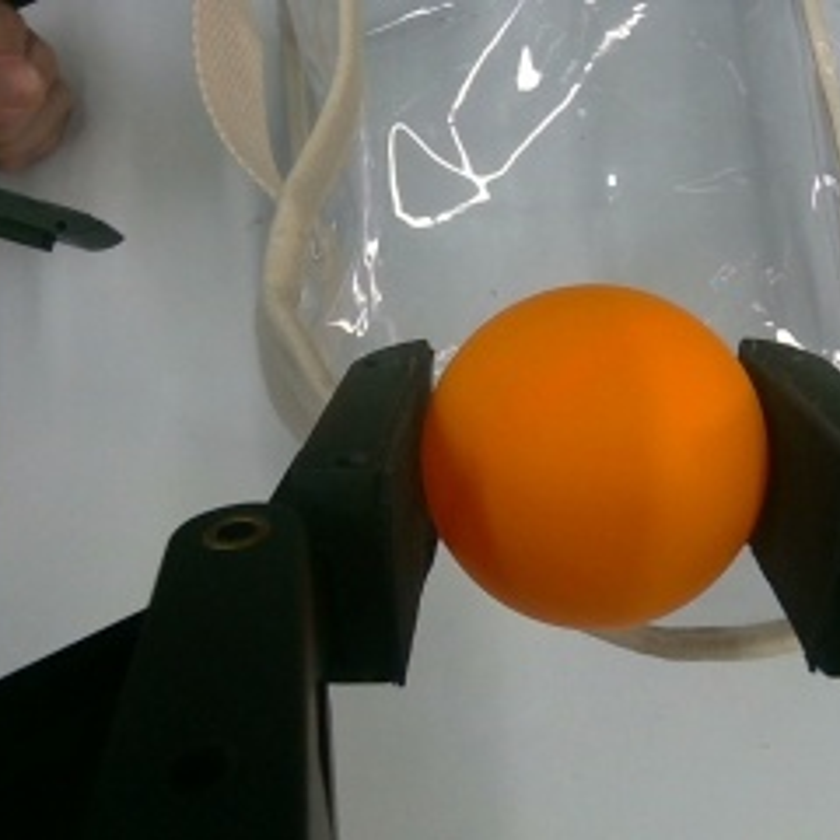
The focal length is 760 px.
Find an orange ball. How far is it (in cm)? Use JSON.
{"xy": [596, 449], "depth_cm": 8.7}
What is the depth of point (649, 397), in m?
0.088
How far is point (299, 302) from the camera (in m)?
0.122
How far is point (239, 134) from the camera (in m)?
0.177
